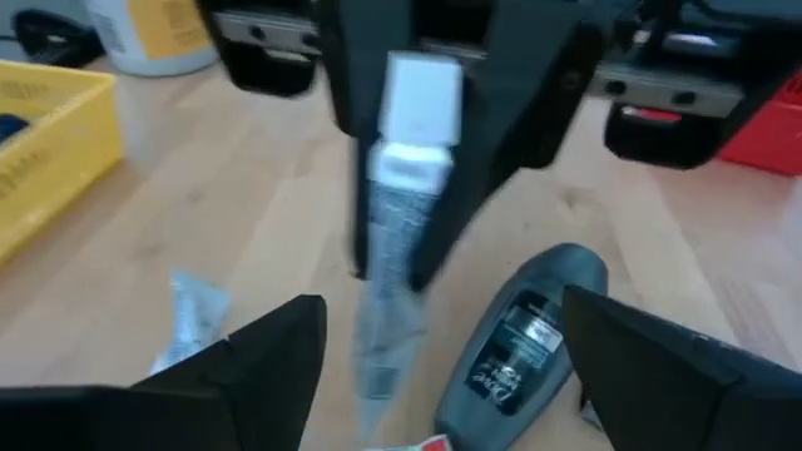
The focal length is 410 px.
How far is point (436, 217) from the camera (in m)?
0.087
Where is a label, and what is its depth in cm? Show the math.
Location: (524, 342)
Edge pixels: (489, 399), (548, 309)
Size in pixels = √((548 − 489)² + (399 − 309)²) = 108 px
Real size ≈ 4.5 cm
Distance from the camera = focal length × real size / size in pixels = 410 × 4.5 / 108 = 17.1 cm
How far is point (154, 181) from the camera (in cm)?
28.6
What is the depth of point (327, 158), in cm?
31.7
